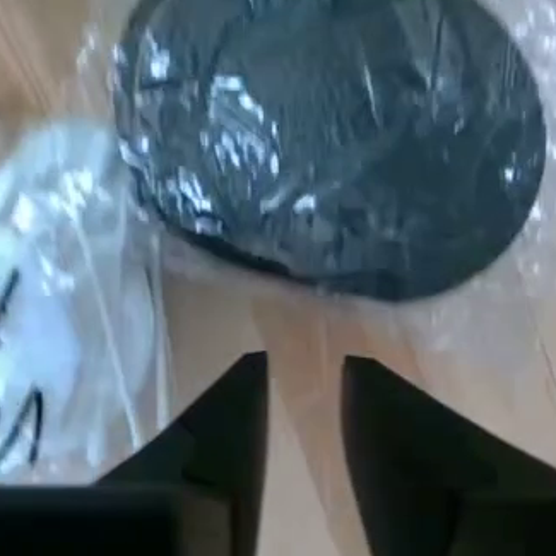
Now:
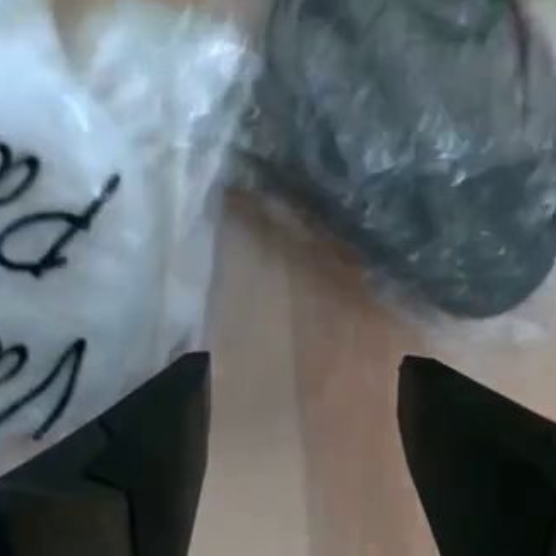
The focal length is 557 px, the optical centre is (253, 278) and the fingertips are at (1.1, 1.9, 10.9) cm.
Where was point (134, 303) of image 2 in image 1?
[67, 359]
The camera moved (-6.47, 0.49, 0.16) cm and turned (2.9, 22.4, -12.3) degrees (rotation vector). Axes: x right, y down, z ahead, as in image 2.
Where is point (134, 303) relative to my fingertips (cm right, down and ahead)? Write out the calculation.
In image 1: (67, 359)
Lens distortion: small
With the camera's turn undone = (67, 359) rotated by (-2.9, -22.4, 12.3) degrees = (-252, 333)
Shift in x = -252 - 134 = -386 px
Pixels from centre = -252 - 253 = -505 px
Depth = (focal length * move right - pixels from centre * move ahead) / shift = (557 * (-6.47) - (-505) * 0.16) / (-386) = (-3603.79 - (-80.8)) / (-386) = -3522.99 / (-386) = 9.1 cm
Right of the camera = (x - centre x) * depth / focal length = (134 - 253) * 9.1 / 557 = -1.9 cm
Down from the camera = (y - centre y) * depth / focal length = (303 - 278) * 9.1 / 557 = 0.4 cm
From the fingertips = (right, down, depth) - fingertips = (-1.9, 0.4, 9.1) - (1.1, 1.9, 10.9) = (-3.0, -1.5, -1.8) cm
Would the fingertips close on that exact spot? no
